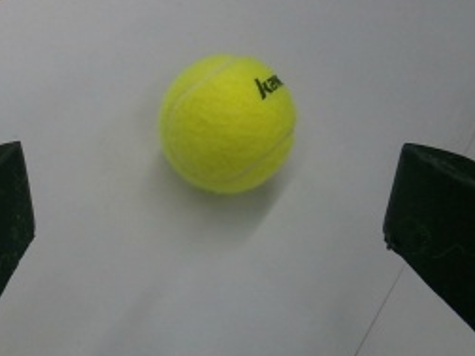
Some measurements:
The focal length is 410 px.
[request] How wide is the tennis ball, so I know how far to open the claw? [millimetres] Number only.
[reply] 62
